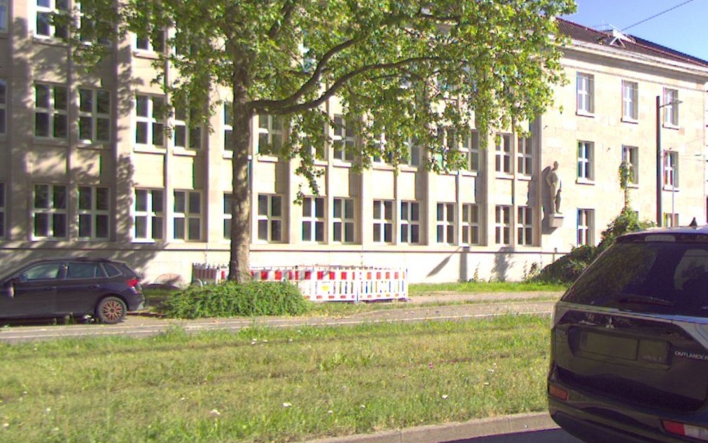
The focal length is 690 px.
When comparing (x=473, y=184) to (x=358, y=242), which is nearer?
(x=358, y=242)

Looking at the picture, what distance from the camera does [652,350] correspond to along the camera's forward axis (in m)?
3.05

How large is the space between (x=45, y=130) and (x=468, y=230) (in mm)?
19629

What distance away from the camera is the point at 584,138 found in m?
36.8

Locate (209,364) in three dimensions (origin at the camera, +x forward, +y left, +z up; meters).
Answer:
(8.12, 1.61, -1.57)

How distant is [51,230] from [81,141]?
3.31 m

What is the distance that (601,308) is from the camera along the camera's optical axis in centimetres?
315

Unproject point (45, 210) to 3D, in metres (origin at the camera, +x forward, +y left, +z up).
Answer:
(26.77, 10.97, 0.35)

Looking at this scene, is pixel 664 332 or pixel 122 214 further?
pixel 122 214

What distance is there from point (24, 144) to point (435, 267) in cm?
1712

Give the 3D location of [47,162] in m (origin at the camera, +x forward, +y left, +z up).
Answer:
(26.66, 10.84, 2.02)

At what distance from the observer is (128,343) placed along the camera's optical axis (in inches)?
407

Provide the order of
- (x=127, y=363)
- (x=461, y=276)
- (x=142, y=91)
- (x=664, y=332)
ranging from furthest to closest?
(x=461, y=276) > (x=142, y=91) > (x=127, y=363) > (x=664, y=332)

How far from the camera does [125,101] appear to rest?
27.5 meters

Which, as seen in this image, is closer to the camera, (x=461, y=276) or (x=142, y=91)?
(x=142, y=91)

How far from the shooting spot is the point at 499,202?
34361 millimetres

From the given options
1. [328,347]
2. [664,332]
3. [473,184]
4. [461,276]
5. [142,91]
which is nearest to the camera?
[664,332]

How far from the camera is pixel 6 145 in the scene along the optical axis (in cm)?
2609

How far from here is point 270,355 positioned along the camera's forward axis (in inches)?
341

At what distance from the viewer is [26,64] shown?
2660cm

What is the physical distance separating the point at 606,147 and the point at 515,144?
16.5 feet

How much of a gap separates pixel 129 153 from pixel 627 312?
26.6 m

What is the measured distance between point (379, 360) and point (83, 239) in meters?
21.0
